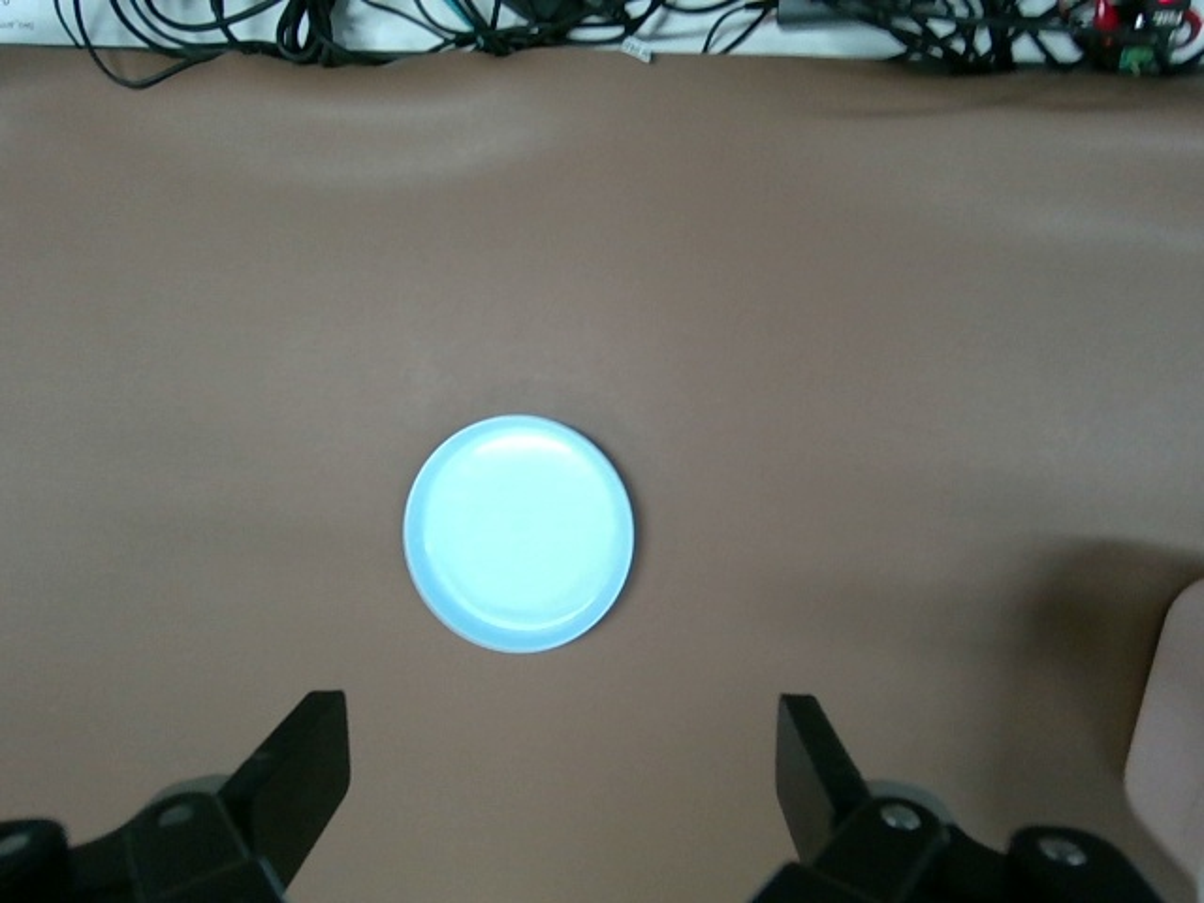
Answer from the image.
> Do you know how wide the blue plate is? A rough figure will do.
7 inches.
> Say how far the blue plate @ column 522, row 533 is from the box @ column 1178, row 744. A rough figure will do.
18 inches.
